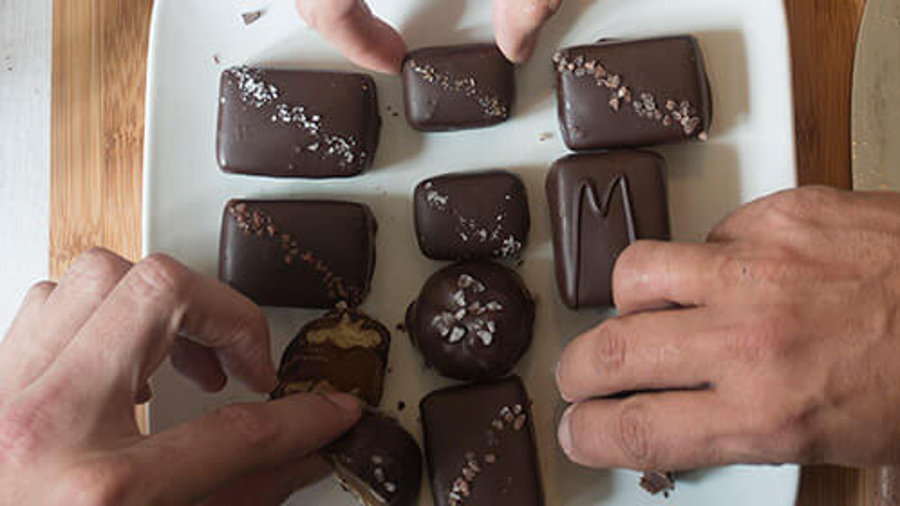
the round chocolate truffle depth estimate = 542 millimetres
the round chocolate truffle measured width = 36 millimetres
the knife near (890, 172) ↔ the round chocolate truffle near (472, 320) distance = 141 millimetres
